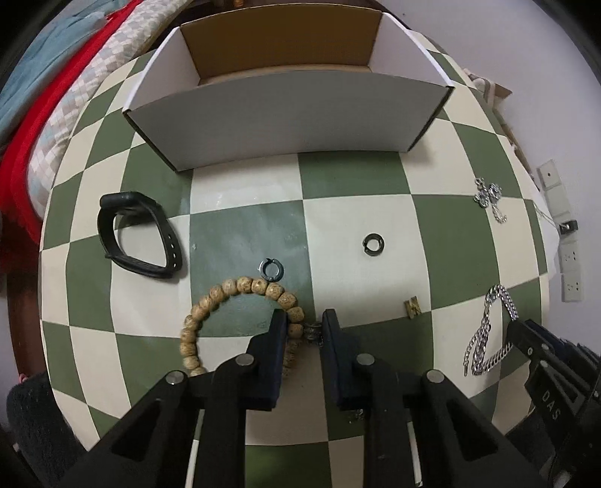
### How far from the camera would you say the black wristband at x=138, y=236 is, in inches? Leave out the unit.
5.3

### Of the open white box at x=289, y=116 and the green-and-cream checked table at x=357, y=180, which lies nearer to the camera?
open white box

### Let me check the distance from the open white box at x=289, y=116 to pixel x=452, y=131. I need it in inches. Leave out the unit.
6.2

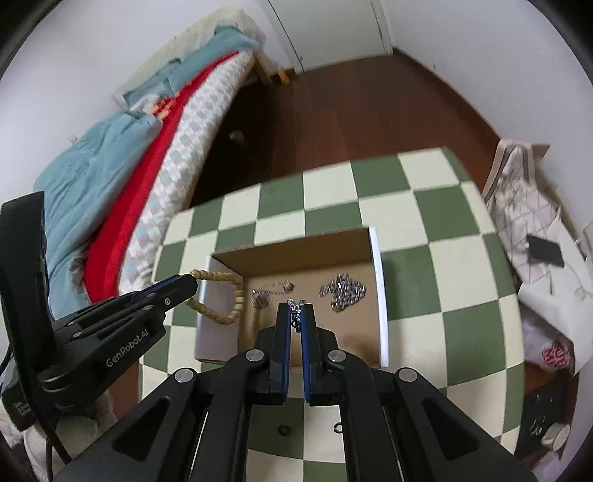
### How far from the camera would you say the white cardboard box at x=379, y=282 is, in inches? Leave out the unit.
6.6

### Of pixel x=243, y=144 and pixel x=424, y=245, which lies nearer to the camera?
pixel x=424, y=245

### Let me check the distance from pixel x=228, y=61 to the white cardboard box at x=379, y=282. I need it in inches. Leave out the unit.
61.2

